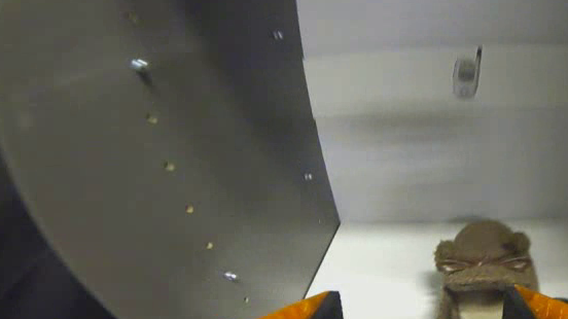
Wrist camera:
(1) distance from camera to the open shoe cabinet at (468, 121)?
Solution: I'd say 28cm.
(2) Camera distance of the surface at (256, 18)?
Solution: Somewhere near 26cm.
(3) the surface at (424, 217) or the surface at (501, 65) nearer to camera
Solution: Pretty sure it's the surface at (501, 65).
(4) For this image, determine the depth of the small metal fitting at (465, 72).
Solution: Around 26cm.
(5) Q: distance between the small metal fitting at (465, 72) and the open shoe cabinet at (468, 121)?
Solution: I'd say 6cm.
